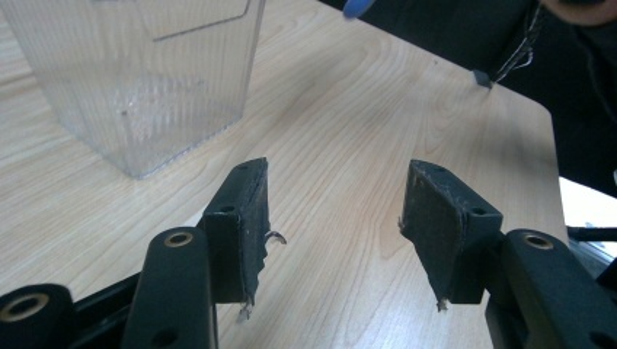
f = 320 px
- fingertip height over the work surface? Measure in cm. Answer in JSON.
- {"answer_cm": 7.8}
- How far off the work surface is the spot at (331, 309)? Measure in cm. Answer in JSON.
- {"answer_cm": 0.0}
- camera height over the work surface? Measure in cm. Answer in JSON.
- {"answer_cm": 16.0}
